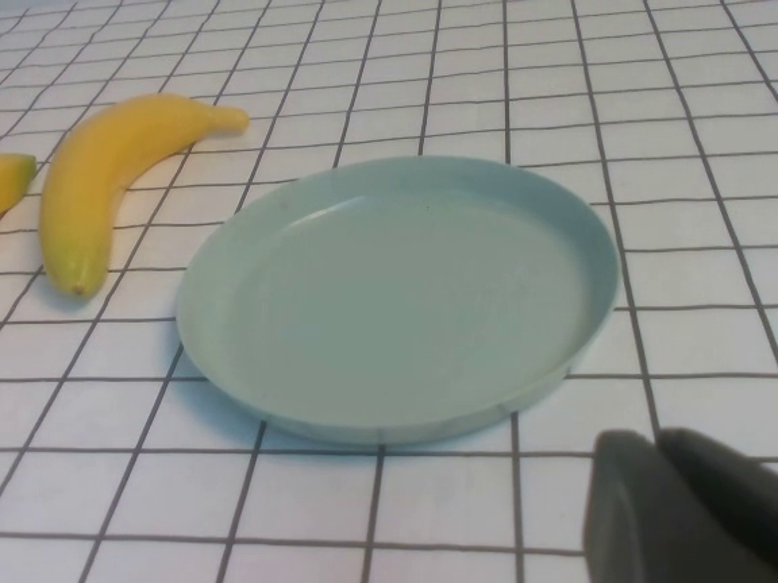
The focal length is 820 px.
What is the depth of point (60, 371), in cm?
36.7
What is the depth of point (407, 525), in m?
0.278
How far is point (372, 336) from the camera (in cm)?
35.1
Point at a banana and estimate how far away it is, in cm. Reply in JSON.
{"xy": [116, 145], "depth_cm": 45.1}
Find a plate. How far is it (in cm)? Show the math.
Position in the image: (401, 300)
Edge pixels: (178, 300), (613, 300)
Size in pixels = 613 - 178 = 435 px
True size ≈ 18.5 cm
Depth = focal length * true size / size in pixels = 820 * 18.5 / 435 = 34.9 cm
